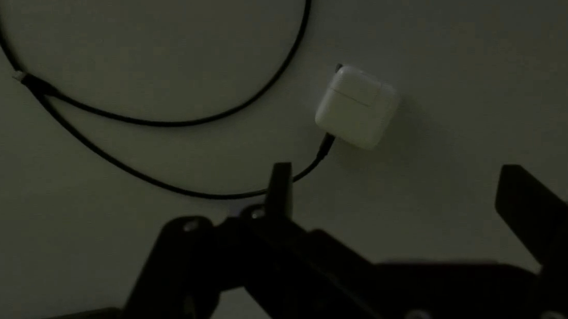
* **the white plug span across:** 1.8 inches
